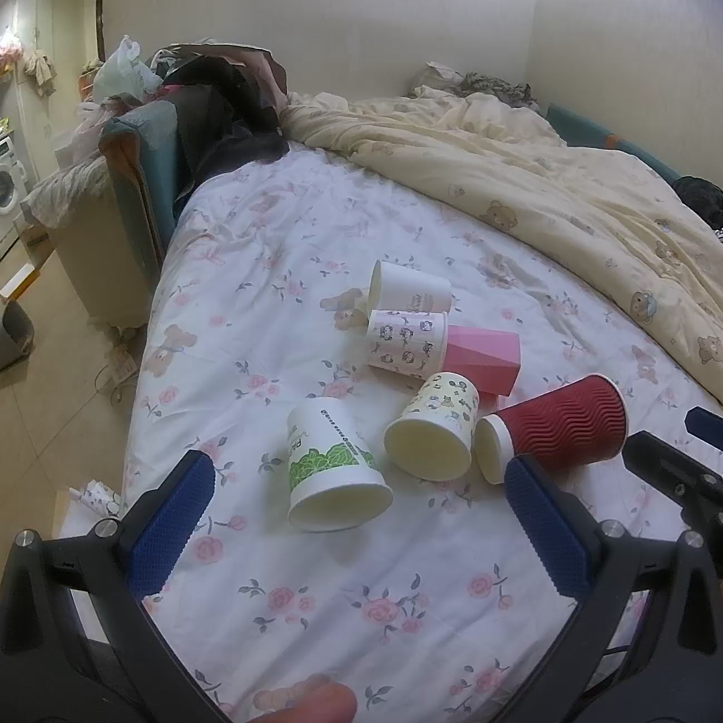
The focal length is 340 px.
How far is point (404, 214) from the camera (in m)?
0.55
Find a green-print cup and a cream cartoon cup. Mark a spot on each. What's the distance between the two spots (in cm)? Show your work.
Green-print cup: pixel (336, 485), depth ≈ 19.0 cm
Cream cartoon cup: pixel (429, 440), depth ≈ 24.5 cm
Difference in the image plane ≈ 6.6 cm
Depth difference = 24.5 − 19.0 = 5.5 cm
Straight-line distance = √(difference in the image plane² + depth difference²) = √(6.6² + 5.5²) = 8.6 cm
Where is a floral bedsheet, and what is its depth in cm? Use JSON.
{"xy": [432, 606], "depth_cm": 19.7}
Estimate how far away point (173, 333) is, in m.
0.32
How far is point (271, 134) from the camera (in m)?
0.86
